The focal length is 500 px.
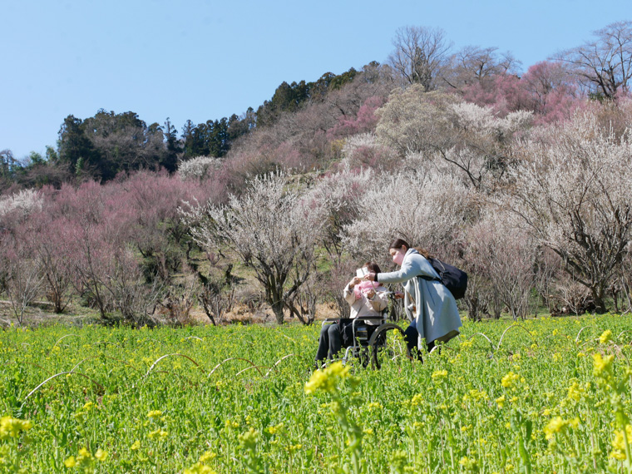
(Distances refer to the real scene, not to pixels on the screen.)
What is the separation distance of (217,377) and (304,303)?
15.1 metres

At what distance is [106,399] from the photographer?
4375mm

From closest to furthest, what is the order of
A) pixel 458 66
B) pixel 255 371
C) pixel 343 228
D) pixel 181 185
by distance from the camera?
pixel 255 371
pixel 343 228
pixel 181 185
pixel 458 66

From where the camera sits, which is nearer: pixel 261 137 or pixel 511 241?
pixel 511 241

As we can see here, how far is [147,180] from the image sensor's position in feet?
118

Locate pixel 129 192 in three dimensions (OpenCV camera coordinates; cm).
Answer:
(-1250, -298, 3350)

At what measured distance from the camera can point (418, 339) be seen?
19.7 ft

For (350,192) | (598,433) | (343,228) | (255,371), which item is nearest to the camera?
(598,433)

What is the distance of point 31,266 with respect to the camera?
1923 cm

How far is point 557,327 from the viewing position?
9.86 meters

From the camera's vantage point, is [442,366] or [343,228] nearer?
[442,366]

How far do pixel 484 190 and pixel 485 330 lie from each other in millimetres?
17012

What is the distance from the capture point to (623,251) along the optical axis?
1484 centimetres

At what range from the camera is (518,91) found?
4022 cm

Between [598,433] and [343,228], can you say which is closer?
[598,433]

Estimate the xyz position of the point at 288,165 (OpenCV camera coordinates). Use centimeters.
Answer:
(-203, -533, 3750)

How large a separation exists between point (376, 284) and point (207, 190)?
2930 centimetres

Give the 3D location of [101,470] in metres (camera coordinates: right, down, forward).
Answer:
(-1.24, 1.35, 2.90)

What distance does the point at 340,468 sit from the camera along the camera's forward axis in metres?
1.75

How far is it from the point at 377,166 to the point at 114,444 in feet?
96.0

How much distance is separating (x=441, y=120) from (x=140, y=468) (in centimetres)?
3128

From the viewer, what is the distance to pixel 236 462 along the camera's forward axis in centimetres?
279

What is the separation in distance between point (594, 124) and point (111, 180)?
36567mm
